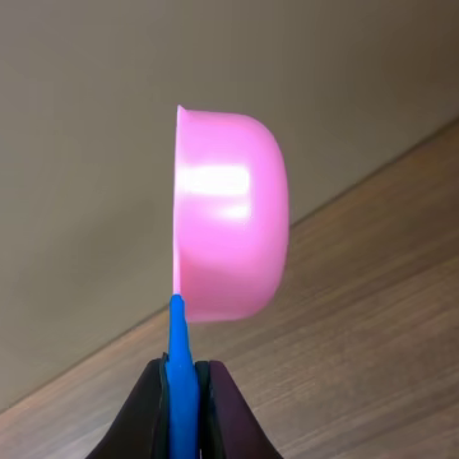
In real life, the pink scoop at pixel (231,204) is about 62 millimetres long.
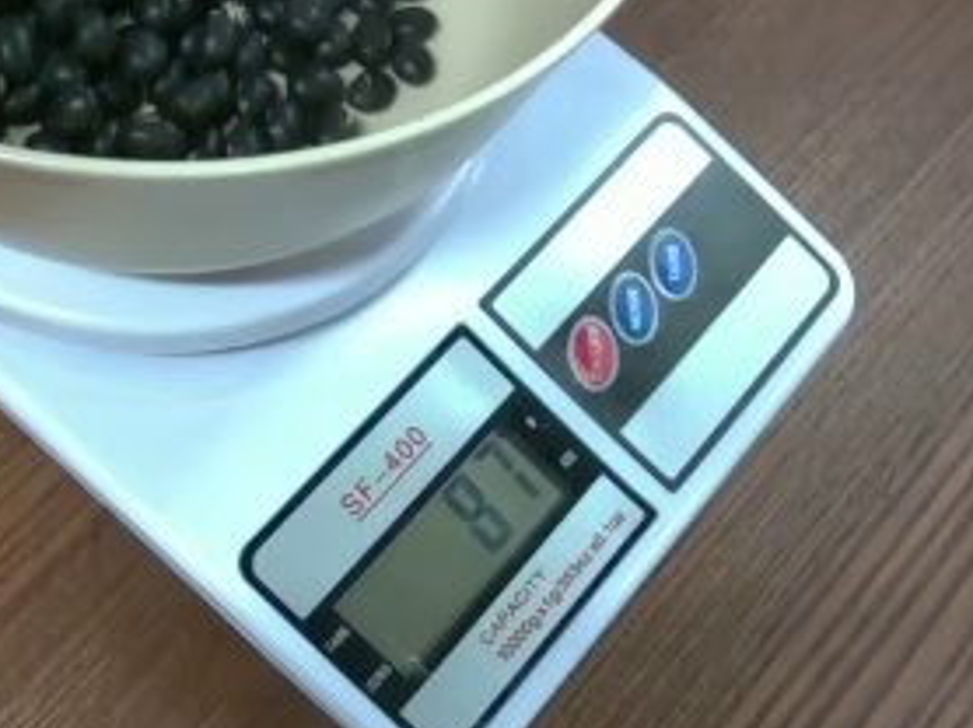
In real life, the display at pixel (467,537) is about 49 millimetres long.
